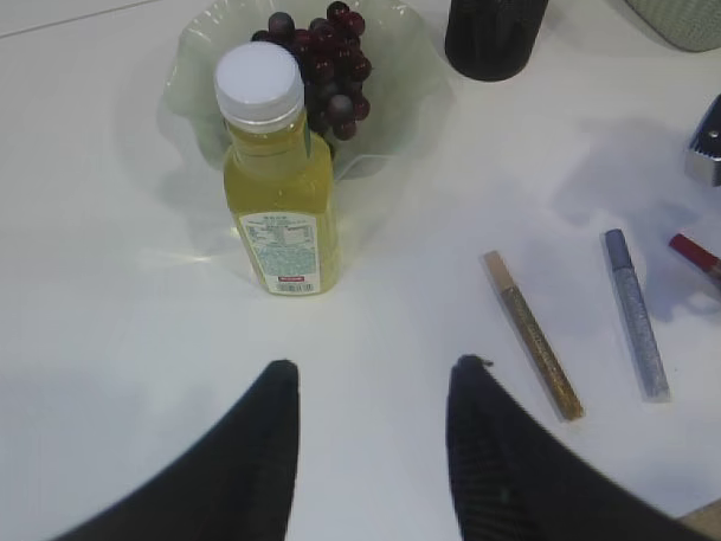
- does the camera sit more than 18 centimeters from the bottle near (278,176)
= yes
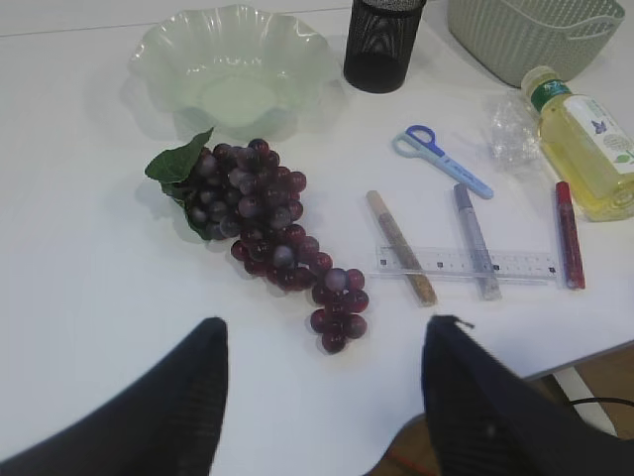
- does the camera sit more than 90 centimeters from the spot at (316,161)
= no
